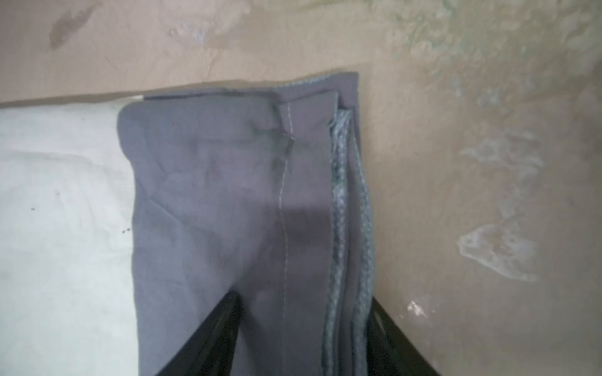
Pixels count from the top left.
**lateral delta fingertips to the cloth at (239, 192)
[1] left by 27 millimetres
[2] right by 27 millimetres**
1

**up/down in my cam frame to face the cloth
[1] down
[2] up**
2

**If the end effector travels 40 millimetres straight along where it's pointed, does it stop short of the cloth?
[1] No
[2] Yes**
1

